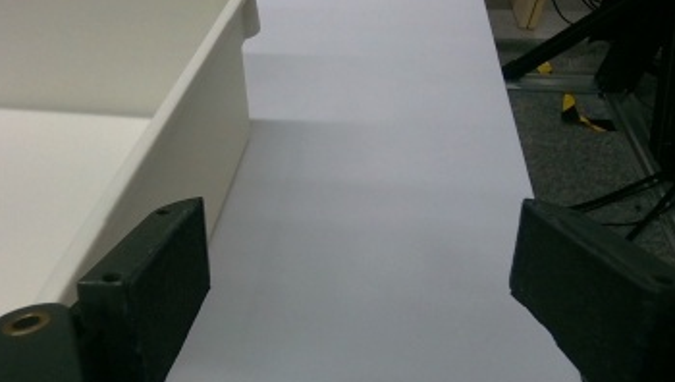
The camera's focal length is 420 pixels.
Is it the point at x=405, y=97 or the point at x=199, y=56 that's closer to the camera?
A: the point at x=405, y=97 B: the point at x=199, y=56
B: the point at x=199, y=56
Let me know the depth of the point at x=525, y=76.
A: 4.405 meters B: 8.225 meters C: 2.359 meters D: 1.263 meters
D: 1.263 meters
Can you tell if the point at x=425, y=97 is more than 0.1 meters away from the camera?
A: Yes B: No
A: Yes
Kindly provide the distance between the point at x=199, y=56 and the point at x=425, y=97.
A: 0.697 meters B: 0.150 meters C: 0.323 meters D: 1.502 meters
B: 0.150 meters
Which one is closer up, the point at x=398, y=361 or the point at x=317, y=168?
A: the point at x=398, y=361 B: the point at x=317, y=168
A: the point at x=398, y=361
